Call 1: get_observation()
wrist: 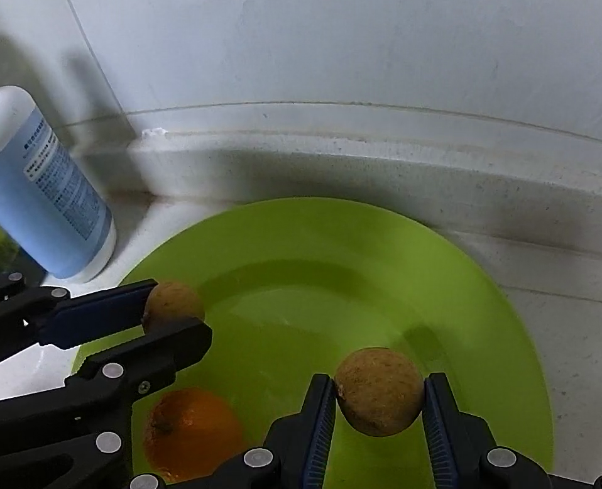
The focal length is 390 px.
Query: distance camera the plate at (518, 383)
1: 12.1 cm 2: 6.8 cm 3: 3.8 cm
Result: 1
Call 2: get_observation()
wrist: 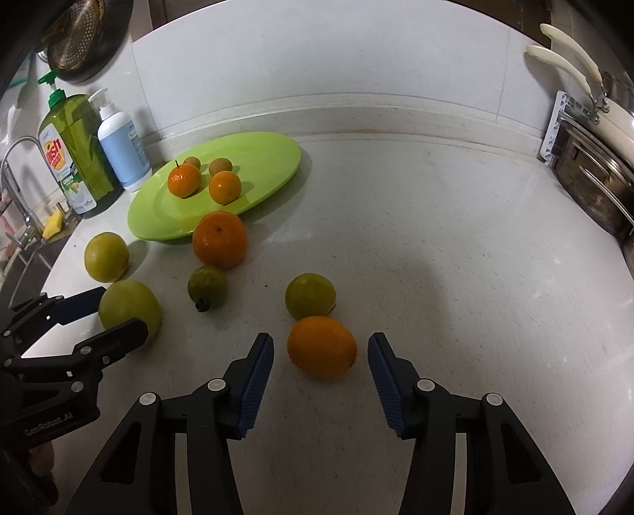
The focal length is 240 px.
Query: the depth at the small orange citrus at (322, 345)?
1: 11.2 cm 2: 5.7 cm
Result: 1
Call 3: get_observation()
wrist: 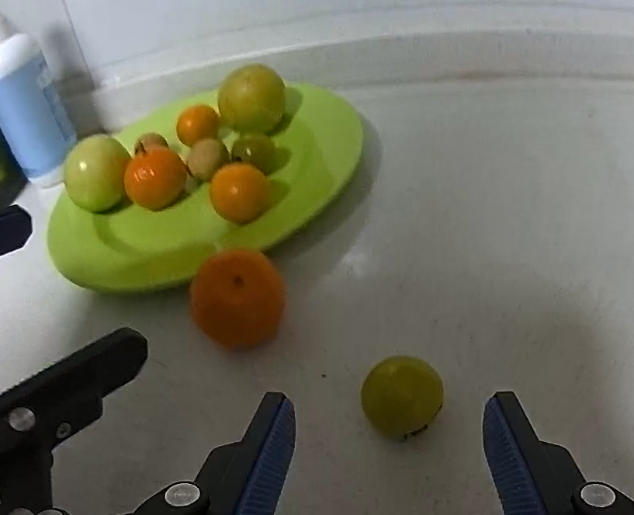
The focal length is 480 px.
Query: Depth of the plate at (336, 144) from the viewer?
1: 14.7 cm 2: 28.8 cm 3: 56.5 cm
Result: 2
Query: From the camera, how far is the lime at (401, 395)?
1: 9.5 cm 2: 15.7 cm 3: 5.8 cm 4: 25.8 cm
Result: 2
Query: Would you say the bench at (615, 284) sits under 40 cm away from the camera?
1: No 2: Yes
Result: 2
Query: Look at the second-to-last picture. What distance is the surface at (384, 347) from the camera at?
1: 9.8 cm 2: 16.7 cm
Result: 1
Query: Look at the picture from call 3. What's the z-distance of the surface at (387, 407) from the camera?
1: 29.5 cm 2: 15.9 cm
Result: 2
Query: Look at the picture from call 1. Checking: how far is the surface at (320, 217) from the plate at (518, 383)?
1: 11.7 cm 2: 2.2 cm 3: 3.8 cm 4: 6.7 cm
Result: 1
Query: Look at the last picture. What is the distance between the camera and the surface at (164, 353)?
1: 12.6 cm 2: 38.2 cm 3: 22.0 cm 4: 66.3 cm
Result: 3
